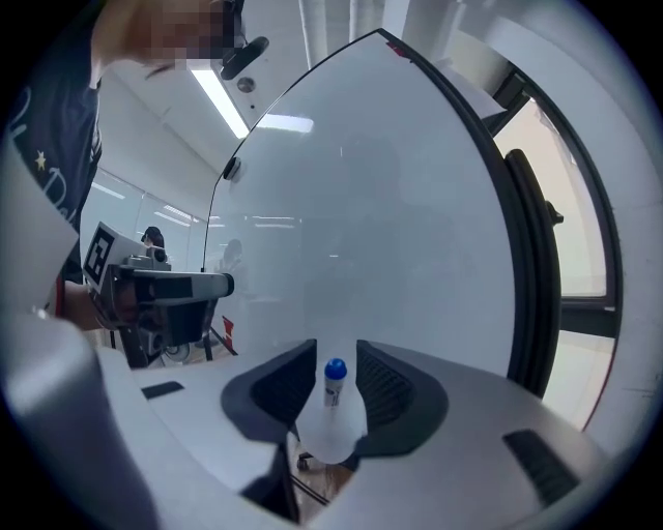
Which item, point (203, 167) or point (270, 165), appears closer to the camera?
point (270, 165)

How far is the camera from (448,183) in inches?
4.78

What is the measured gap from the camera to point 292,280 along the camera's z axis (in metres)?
0.252

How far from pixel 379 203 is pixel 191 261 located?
3635 millimetres

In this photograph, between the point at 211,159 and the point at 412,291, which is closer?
the point at 412,291

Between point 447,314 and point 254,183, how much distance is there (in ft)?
1.687

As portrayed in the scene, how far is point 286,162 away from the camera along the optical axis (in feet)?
0.974

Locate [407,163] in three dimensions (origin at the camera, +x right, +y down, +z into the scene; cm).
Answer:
(8.3, -11.4, 14.7)

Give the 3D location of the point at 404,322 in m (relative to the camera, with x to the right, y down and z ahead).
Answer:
(0.071, 0.058, 0.142)

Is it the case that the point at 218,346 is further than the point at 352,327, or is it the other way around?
the point at 218,346

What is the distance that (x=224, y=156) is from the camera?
2.294m

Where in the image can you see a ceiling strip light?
(224, 102)

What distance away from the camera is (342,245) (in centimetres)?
19.5

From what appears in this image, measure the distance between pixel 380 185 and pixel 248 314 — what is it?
1.296 feet

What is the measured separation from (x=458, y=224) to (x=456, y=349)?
4.46 inches

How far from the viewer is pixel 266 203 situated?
331 mm

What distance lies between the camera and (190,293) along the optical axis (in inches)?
4.27

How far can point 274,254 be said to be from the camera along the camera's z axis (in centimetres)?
29.2
